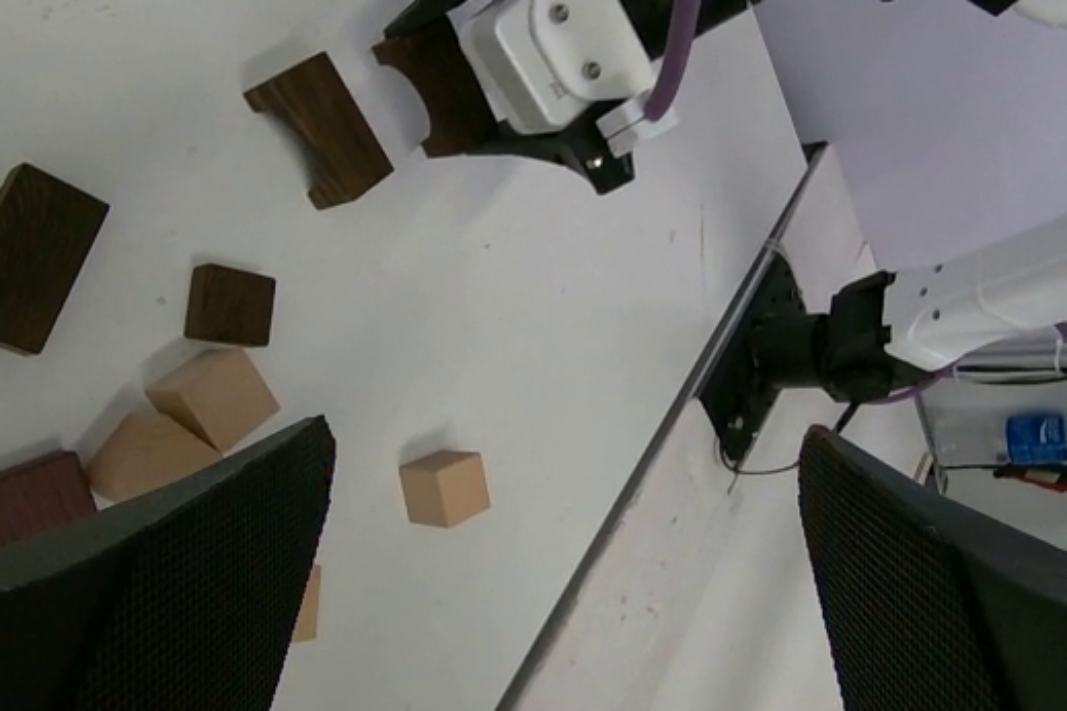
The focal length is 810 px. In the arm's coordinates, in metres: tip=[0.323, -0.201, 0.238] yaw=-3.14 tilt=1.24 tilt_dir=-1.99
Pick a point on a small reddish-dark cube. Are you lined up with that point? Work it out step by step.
Small reddish-dark cube: at (42, 494)
Spot straight below the gripper: (126, 443)
Gap right in the image ~ -0.020 m
Gap up in the image ~ -0.017 m
Image right, in the arm's axes = (cos(yaw), sin(yaw)) = (cos(-3.14), sin(-3.14)) = (-1.000, -0.002)
Image up, in the arm's axes = (-sin(yaw), cos(yaw)) = (0.002, -1.000)
Move = gap right * image right + gap up * image up = -0.020 * (-1.000, -0.002) + (-0.017) * (0.002, -1.000) = (0.020, 0.017) m
Goal = tip + move = (0.323, -0.201) + (0.020, 0.017) = (0.343, -0.184) m
Length of the move = sqrt(0.020**2 + 0.017**2) = 0.026 m
Lined up (within 0.02 m)? 0.026 >= 0.02, so no
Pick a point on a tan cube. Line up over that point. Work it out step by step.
Tan cube: at (443, 483)
Spot straight below the gripper: (126, 443)
Gap right in the image ~ 0.145 m
Gap up in the image ~ -0.013 m
Image right, in the arm's axes = (cos(yaw), sin(yaw)) = (cos(-3.14), sin(-3.14)) = (-1.000, -0.002)
Image up, in the arm's axes = (-sin(yaw), cos(yaw)) = (0.002, -1.000)
Move = gap right * image right + gap up * image up = 0.145 * (-1.000, -0.002) + (-0.013) * (0.002, -1.000) = (-0.145, 0.013) m
Goal = tip + move = (0.323, -0.201) + (-0.145, 0.013) = (0.178, -0.188) m
Length of the move = sqrt((-0.145)**2 + 0.013**2) = 0.146 m
Already lined up (within 0.02 m)? 0.146 >= 0.02, so no
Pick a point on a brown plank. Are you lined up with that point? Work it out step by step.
Brown plank: at (17, 272)
Spot straight below the gripper: (126, 443)
Gap right in the image ~ -0.036 m
Gap up in the image ~ 0.056 m
Image right, in the arm's axes = (cos(yaw), sin(yaw)) = (cos(-3.14), sin(-3.14)) = (-1.000, -0.002)
Image up, in the arm's axes = (-sin(yaw), cos(yaw)) = (0.002, -1.000)
Move = gap right * image right + gap up * image up = -0.036 * (-1.000, -0.002) + 0.056 * (0.002, -1.000) = (0.036, -0.056) m
Goal = tip + move = (0.323, -0.201) + (0.036, -0.056) = (0.359, -0.257) m
Length of the move = sqrt(0.036**2 + (-0.056)**2) = 0.067 m
Lined up (within 0.02 m)? 0.067 >= 0.02, so no
